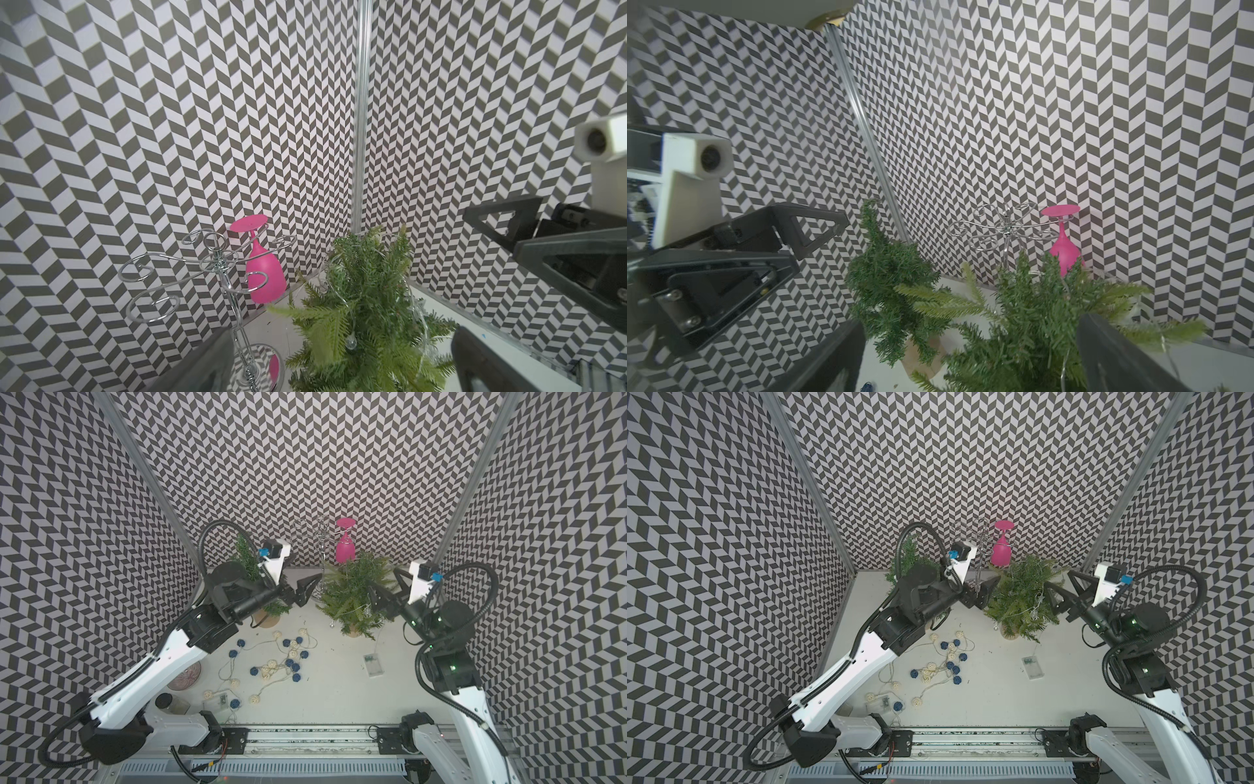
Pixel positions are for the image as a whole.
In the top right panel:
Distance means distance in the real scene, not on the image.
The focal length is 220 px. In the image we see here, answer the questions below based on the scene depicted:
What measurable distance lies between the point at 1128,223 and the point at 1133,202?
0.04 metres

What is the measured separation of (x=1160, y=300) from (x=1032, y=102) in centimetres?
47.5

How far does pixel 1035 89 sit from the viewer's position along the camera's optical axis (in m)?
0.45

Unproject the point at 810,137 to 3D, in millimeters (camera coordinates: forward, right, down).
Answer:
(720, -441, -187)

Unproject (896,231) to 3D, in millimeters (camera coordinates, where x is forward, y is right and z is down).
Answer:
(936, -209, 132)

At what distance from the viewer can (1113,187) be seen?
434 millimetres

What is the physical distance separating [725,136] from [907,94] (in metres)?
0.49

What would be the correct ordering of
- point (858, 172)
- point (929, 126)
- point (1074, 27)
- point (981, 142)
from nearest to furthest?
1. point (1074, 27)
2. point (981, 142)
3. point (929, 126)
4. point (858, 172)

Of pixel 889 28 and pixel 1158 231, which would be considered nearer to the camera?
pixel 1158 231

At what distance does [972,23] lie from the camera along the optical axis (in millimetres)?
478

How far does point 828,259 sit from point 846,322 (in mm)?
807

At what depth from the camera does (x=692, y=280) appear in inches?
5.80

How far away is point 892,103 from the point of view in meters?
0.71

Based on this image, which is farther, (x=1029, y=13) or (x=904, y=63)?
(x=904, y=63)

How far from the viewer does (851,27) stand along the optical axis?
0.70 meters

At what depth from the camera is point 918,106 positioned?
25.64 inches

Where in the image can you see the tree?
[1034,322]

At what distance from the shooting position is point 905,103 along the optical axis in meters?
0.68
